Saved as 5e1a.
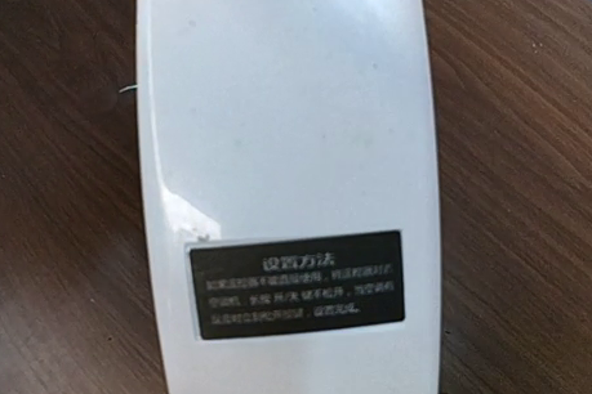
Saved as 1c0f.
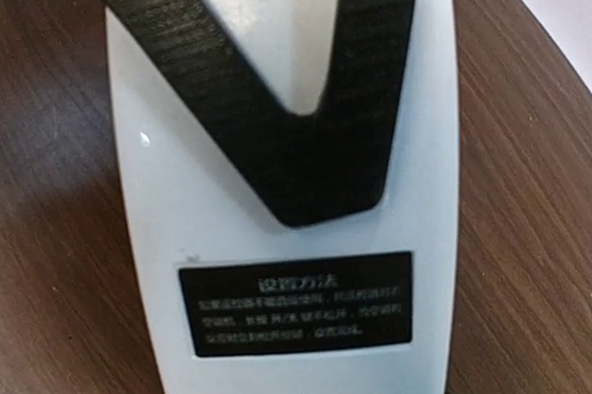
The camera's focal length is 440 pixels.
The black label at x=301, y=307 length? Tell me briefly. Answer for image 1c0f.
close to 3.6 cm

